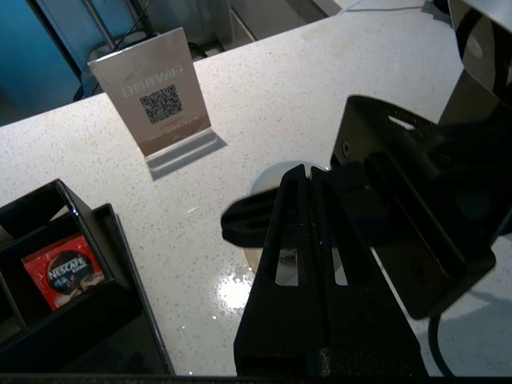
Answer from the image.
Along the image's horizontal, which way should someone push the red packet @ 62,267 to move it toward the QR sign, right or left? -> Right
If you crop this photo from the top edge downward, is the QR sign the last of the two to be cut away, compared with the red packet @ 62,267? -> No
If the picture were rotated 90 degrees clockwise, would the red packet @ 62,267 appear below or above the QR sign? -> Above
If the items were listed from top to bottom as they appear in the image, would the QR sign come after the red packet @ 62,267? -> No
